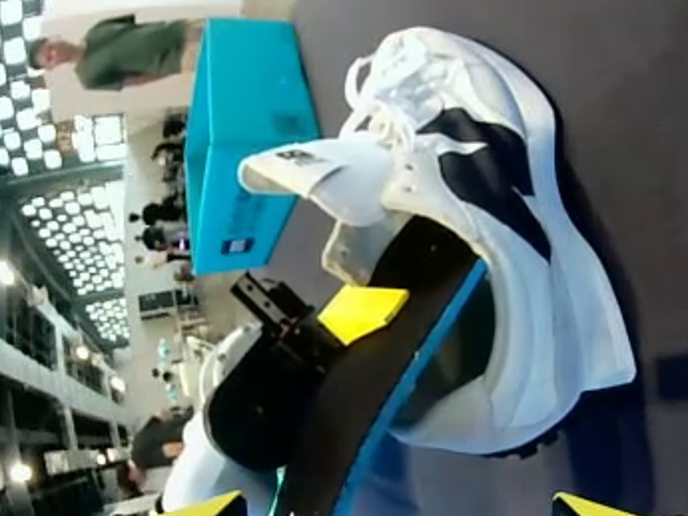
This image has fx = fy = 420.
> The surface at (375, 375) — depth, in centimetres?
Around 15.0 cm.
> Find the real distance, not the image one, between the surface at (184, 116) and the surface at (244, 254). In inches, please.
Somewhere around 263.8 in.
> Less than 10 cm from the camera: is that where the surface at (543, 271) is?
no
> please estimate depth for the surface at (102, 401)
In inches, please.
It's 256.9 in away.
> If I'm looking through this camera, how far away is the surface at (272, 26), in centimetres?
It's roughly 61.5 cm from the lens.
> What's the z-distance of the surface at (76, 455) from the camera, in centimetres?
Roughly 564.9 cm.
